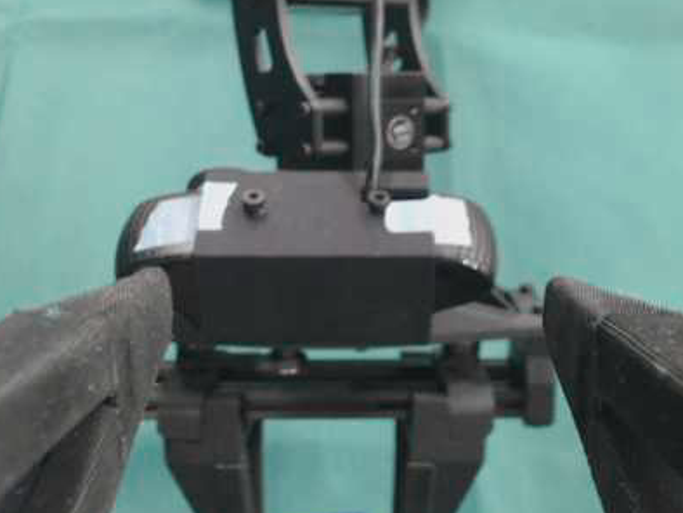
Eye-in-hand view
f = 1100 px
Nearer to camera: the point at [290, 501], or the point at [512, 172]? Format: JSON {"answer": "point at [290, 501]"}
which one closer to camera, the point at [26, 49] or the point at [169, 408]? Format: JSON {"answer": "point at [169, 408]"}
Give the depth of the point at [585, 16] relative to the camera. Use centimetres. Format: JSON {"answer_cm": 65.5}
Which one is farther, camera-wise: the point at [257, 165] or the point at [579, 454]? Format: JSON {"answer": "point at [257, 165]"}
Estimate the real-world distance between the point at [257, 165] and the point at [512, 172]. Use centimetres. Format: JSON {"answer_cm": 13.4}
How far is the point at [579, 454] from the point at [169, 408], in centimetres? Format: JSON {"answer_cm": 26.4}
